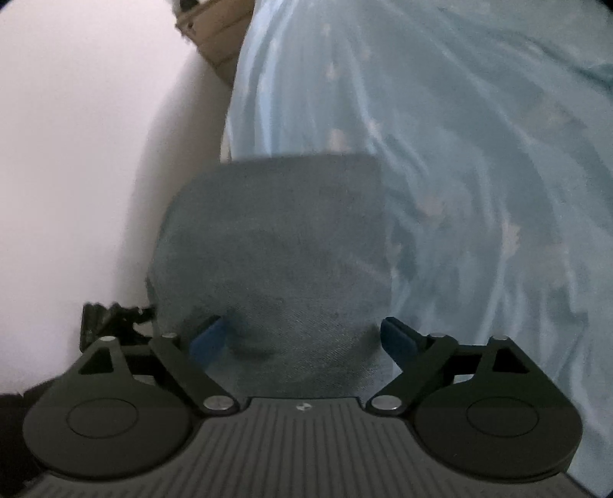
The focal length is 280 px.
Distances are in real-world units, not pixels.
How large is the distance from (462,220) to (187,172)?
107.9 centimetres

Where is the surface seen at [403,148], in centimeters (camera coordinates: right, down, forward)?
(9.6, -9.6, 24.8)

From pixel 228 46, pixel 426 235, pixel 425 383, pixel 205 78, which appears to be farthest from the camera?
pixel 205 78

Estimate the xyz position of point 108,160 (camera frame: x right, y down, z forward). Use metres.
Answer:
(-0.612, -0.279, 0.716)

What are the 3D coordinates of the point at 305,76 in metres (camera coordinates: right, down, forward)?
(0.004, -0.244, 0.353)

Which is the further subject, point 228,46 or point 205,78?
point 205,78

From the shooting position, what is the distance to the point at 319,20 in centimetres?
40.4

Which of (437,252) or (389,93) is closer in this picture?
(437,252)

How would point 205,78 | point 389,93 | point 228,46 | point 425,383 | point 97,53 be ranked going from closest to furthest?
1. point 425,383
2. point 389,93
3. point 97,53
4. point 228,46
5. point 205,78

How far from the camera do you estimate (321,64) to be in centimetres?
34.6

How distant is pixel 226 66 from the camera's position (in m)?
1.02

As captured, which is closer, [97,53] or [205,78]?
[97,53]

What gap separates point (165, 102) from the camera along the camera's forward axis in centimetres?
98.1

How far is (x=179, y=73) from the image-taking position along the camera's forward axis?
3.431 ft

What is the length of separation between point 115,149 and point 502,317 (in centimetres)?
102.5

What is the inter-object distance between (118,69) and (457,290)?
47.70 inches

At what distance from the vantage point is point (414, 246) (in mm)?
217

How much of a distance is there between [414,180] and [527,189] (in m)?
0.11

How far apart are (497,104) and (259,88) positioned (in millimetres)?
341

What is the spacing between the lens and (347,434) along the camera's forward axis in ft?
0.15

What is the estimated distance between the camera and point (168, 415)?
48mm

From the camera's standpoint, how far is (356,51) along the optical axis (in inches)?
12.78

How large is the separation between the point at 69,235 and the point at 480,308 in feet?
2.79
